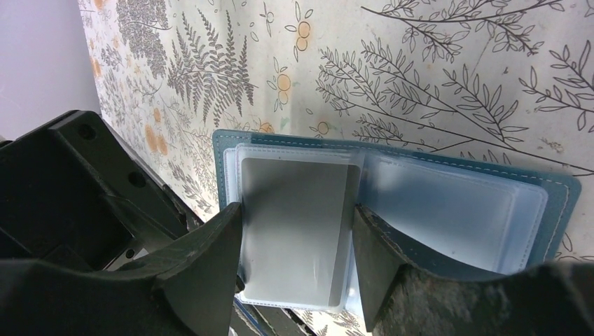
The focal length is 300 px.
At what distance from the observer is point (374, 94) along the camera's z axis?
156 mm

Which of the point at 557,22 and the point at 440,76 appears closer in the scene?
the point at 557,22

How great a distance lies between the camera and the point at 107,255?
0.178 metres

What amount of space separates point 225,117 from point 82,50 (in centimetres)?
49.6

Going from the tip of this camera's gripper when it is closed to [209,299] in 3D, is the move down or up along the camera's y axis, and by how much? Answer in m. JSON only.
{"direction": "down", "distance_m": 0.020}

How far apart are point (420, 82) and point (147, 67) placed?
1.107 feet

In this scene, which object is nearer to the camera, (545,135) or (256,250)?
(545,135)

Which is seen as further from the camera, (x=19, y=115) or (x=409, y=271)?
(x=19, y=115)

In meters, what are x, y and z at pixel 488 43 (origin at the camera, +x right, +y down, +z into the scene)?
(0.072, -0.049, 0.115)

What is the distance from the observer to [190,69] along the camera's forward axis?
28.7 cm

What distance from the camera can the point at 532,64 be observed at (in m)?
0.107

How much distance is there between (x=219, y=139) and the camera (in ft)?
0.490

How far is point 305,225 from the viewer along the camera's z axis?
14.7cm

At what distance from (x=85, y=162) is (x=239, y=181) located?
0.078 metres

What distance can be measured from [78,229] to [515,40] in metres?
0.218

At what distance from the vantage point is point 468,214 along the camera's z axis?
4.75 inches

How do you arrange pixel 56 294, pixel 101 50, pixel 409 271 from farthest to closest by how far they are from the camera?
pixel 101 50 > pixel 409 271 > pixel 56 294

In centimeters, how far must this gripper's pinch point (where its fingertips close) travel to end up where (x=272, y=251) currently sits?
2.6

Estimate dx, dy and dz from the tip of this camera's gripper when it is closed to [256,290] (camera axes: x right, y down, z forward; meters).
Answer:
(-0.023, 0.046, 0.015)

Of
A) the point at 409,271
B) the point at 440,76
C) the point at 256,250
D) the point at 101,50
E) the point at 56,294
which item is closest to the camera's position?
the point at 56,294

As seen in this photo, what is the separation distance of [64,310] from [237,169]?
0.347 ft

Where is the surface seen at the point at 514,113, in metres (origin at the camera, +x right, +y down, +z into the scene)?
(0.083, -0.022, 0.115)

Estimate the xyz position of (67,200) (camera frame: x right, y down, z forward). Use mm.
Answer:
(-120, 15, 155)

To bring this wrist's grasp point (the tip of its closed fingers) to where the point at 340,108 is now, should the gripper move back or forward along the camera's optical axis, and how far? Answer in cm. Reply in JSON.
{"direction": "forward", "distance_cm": 2.4}

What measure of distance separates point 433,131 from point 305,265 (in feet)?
0.296

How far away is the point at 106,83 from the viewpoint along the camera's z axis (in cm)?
50.5

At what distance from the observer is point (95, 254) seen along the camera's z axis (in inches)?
6.76
